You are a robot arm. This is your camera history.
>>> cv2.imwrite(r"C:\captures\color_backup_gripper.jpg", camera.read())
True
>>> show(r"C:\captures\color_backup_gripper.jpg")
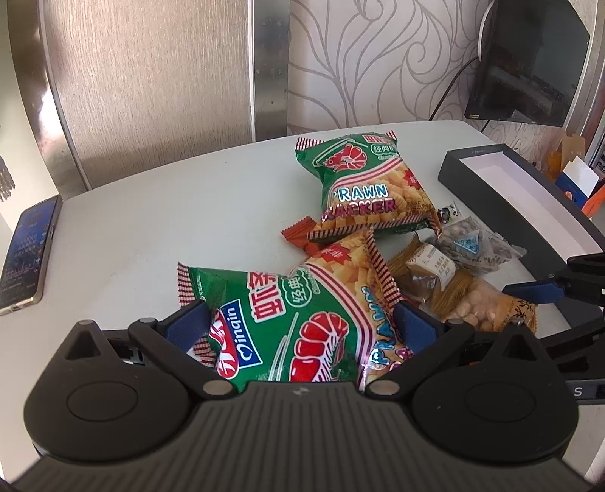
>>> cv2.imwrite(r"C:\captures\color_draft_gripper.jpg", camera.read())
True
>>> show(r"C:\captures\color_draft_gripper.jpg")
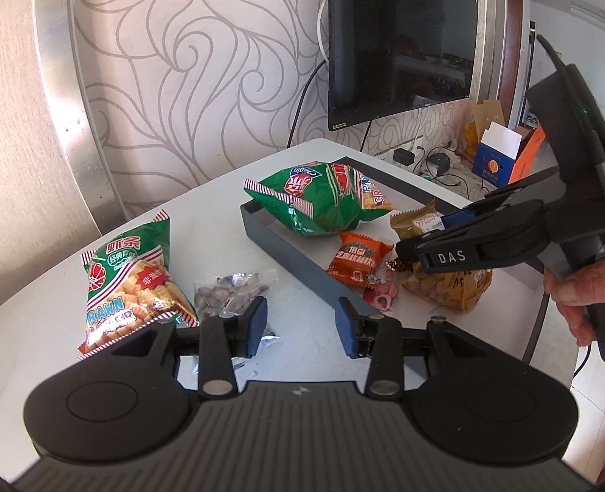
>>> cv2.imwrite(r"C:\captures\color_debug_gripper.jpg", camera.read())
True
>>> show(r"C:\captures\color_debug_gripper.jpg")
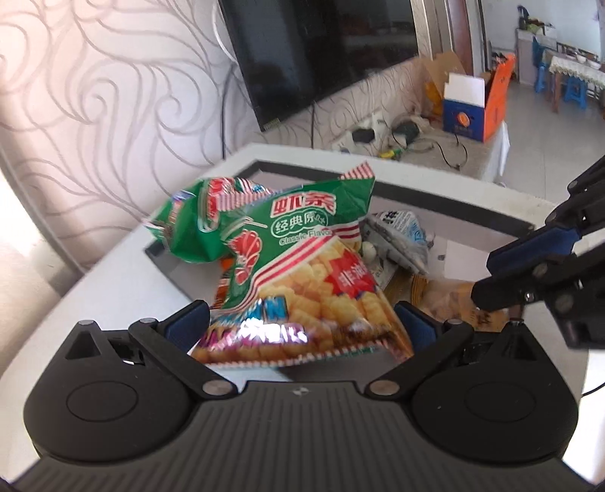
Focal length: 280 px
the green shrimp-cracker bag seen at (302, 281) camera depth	10.5 cm
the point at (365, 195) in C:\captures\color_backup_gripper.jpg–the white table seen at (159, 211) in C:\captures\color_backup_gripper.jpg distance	20.0 cm
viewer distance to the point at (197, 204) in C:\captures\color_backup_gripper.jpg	27.2 cm
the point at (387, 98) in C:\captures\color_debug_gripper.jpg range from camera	103.2 cm
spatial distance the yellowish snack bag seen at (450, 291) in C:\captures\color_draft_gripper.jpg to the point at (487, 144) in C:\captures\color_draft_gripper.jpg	122.8 cm
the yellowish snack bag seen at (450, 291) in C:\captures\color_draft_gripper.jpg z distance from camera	20.9 cm
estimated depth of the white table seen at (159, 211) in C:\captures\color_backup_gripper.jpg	26.1 cm
